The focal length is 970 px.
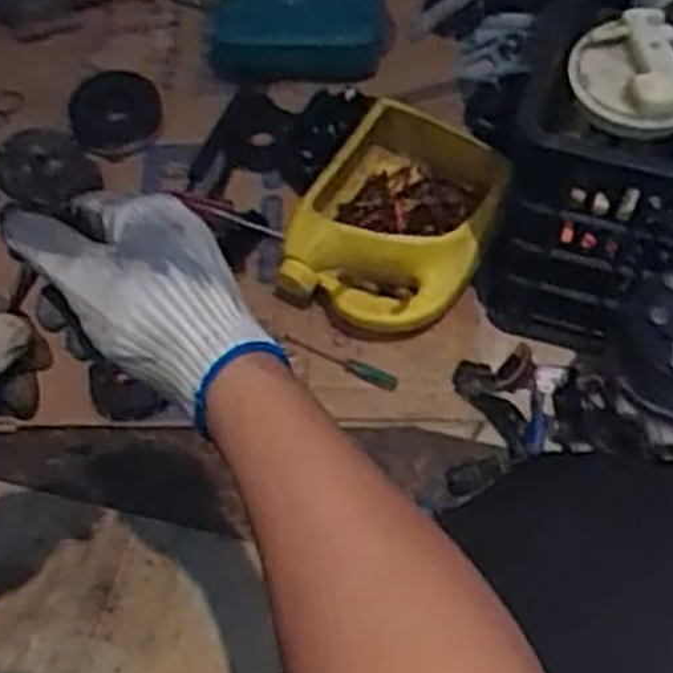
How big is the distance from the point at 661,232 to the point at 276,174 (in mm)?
409

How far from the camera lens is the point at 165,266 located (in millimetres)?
422

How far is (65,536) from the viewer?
888 mm

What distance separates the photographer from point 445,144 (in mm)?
981

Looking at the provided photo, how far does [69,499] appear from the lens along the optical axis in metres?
0.906

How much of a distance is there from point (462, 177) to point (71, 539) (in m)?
0.526

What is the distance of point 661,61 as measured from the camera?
2.745 ft

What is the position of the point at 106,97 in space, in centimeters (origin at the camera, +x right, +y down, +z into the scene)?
(-25.2, -26.2, 107.3)

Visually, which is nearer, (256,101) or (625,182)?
(625,182)

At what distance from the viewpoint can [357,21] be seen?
1.055m

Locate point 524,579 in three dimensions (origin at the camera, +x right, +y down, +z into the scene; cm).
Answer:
(7.7, 9.9, 39.8)

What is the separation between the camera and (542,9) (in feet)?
3.810

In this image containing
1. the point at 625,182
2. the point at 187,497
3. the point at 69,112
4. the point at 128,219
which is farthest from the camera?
the point at 69,112

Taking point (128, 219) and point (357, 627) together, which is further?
point (128, 219)

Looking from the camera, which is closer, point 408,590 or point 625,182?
point 408,590

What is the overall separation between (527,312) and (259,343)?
58.4 cm

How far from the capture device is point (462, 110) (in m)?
1.111

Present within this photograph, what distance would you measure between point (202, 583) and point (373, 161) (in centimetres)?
46.1

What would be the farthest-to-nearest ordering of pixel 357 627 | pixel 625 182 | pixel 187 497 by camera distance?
pixel 187 497 → pixel 625 182 → pixel 357 627

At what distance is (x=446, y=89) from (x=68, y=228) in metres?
0.743

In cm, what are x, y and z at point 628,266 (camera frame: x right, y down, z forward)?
(25.5, -6.1, 86.2)

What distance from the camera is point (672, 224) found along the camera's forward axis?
0.794 metres

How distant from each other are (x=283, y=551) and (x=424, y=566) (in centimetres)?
5.6
